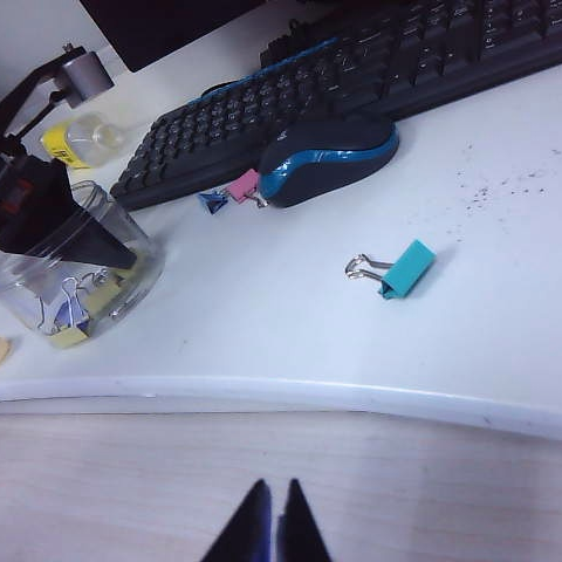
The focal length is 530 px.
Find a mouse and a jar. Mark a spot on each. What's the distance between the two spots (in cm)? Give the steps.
Mouse: pixel (317, 157), depth ≈ 32.6 cm
Jar: pixel (68, 301), depth ≈ 34.1 cm
Difference across the image ≈ 18.2 cm
Depth difference = 34.1 − 32.6 = 1.5 cm
Total distance = √(difference across the image² + depth difference²) = √(18.2² + 1.5²) = 18.3 cm
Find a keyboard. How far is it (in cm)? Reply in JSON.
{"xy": [411, 57], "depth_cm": 37.4}
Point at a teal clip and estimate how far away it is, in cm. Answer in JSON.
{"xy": [403, 274], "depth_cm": 23.1}
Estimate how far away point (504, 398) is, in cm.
17.7
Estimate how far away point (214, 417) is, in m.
0.326
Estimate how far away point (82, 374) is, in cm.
32.7
